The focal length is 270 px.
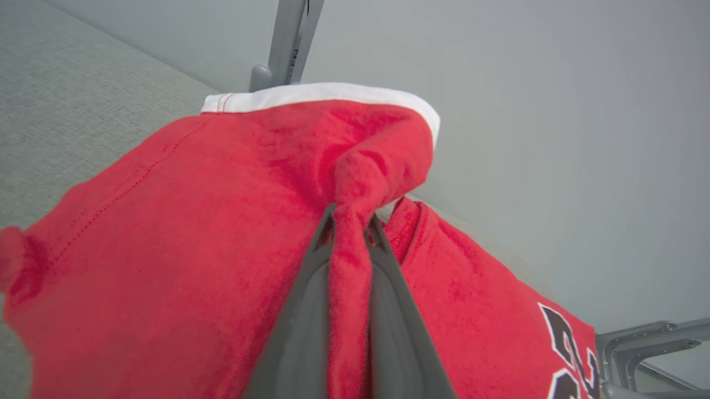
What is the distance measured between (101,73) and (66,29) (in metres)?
0.07

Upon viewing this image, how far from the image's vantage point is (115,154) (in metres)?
0.16

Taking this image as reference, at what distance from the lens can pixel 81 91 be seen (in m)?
0.17

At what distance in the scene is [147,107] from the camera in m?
0.19

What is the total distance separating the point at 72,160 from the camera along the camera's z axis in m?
0.15

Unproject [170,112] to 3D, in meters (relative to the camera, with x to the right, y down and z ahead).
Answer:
(-0.139, -0.063, 0.201)

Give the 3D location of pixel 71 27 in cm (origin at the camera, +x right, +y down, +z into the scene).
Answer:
(-23.6, -14.0, 21.1)

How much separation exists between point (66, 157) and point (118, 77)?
8.8 centimetres

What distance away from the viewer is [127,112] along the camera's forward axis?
0.18 meters

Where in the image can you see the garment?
[193,238]

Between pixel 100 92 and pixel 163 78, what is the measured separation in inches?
2.06

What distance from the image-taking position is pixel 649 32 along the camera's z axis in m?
0.28

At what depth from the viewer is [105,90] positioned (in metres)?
0.19

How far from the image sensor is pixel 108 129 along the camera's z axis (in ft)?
0.55
